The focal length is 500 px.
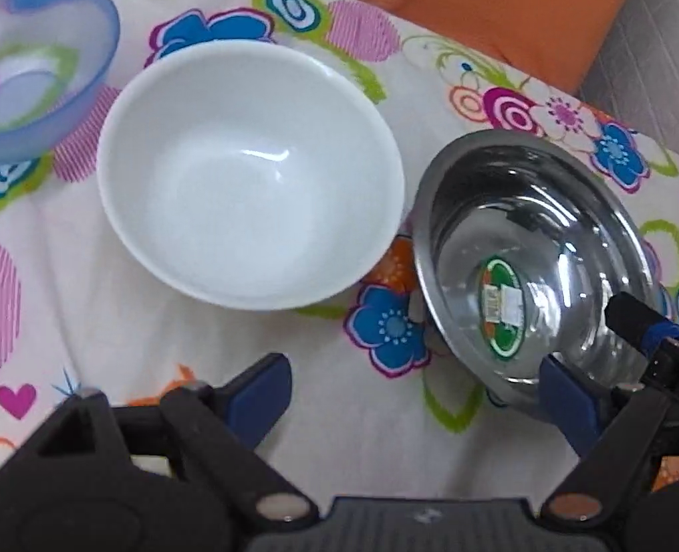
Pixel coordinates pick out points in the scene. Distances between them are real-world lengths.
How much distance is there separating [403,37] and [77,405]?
303mm

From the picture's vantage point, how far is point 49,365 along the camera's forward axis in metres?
0.170

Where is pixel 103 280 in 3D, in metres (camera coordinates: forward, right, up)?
(0.190, -0.099, -0.003)

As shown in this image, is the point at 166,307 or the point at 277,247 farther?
the point at 277,247

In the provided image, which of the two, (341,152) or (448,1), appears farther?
(448,1)

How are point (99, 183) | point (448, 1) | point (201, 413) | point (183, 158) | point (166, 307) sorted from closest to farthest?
point (201, 413) < point (99, 183) < point (166, 307) < point (183, 158) < point (448, 1)

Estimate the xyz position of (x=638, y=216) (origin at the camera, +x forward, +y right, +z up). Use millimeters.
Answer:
(322, 222, 43)

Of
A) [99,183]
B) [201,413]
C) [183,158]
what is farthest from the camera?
[183,158]

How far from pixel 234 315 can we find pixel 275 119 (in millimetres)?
89

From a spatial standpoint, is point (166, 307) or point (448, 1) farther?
point (448, 1)

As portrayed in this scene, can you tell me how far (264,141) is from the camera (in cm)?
23.0

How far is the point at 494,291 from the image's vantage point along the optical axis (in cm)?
25.0

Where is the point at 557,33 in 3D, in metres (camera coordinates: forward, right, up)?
(0.671, 0.337, 0.389)

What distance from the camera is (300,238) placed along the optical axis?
0.746 ft

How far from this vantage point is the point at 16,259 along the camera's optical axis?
17.9 cm

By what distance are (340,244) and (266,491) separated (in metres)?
0.143

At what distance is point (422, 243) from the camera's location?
0.192 m

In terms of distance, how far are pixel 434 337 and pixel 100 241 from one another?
157 mm

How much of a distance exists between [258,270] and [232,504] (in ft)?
0.503

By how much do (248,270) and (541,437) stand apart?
0.162m

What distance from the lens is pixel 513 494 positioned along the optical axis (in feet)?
0.685

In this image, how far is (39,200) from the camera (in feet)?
0.626

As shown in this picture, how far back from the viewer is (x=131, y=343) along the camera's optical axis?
0.609 ft
